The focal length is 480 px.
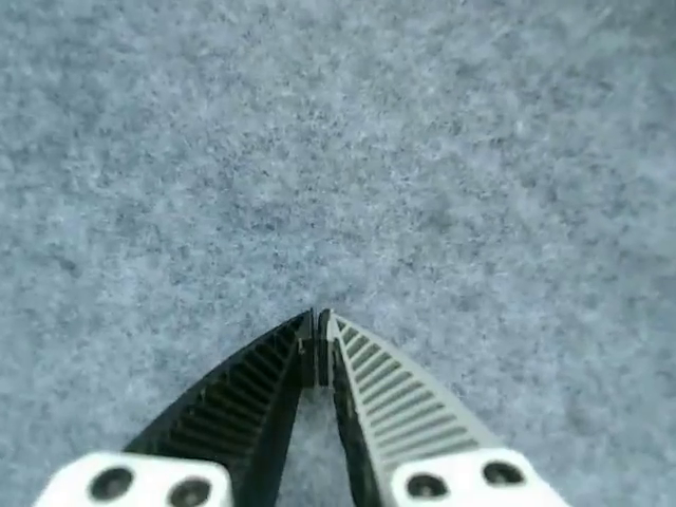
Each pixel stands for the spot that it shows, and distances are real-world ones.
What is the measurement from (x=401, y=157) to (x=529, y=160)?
0.035 metres

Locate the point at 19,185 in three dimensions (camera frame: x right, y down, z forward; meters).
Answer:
(-0.085, -0.017, 0.131)

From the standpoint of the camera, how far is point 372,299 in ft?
0.446

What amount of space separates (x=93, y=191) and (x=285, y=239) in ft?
0.176

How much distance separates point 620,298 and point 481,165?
0.055 metres

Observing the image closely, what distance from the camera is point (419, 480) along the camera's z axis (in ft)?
0.262

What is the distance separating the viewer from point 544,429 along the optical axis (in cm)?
14.0

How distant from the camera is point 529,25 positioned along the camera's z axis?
0.110m

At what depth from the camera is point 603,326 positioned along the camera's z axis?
0.451 ft

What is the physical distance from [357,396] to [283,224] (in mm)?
52

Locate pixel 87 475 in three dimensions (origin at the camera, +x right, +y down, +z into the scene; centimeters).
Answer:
(-3.9, 3.7, 7.8)

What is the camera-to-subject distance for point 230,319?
13.6 cm

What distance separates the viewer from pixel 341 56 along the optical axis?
128mm

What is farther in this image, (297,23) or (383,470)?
(297,23)

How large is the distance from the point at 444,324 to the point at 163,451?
81 millimetres

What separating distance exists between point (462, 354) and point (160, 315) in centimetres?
8.6

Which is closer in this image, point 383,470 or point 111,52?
point 383,470

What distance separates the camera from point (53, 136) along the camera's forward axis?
0.131 meters

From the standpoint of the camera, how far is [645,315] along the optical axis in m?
0.137

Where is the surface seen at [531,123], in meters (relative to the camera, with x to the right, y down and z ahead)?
(0.055, -0.034, 0.131)

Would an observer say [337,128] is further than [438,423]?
Yes
